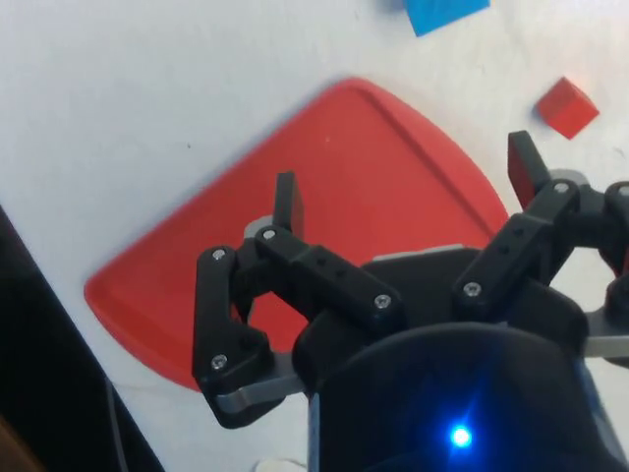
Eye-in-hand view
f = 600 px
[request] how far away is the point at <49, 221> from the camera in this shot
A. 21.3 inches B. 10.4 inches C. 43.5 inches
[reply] A. 21.3 inches
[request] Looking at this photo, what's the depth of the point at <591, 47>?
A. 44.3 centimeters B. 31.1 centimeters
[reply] A. 44.3 centimeters
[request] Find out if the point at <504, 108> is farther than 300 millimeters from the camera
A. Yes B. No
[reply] A. Yes
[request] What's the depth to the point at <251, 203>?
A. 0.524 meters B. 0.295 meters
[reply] A. 0.524 meters
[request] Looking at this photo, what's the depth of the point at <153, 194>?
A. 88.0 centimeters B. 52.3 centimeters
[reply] B. 52.3 centimeters
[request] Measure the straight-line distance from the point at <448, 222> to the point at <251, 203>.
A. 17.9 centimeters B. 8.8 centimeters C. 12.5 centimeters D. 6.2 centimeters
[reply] A. 17.9 centimeters
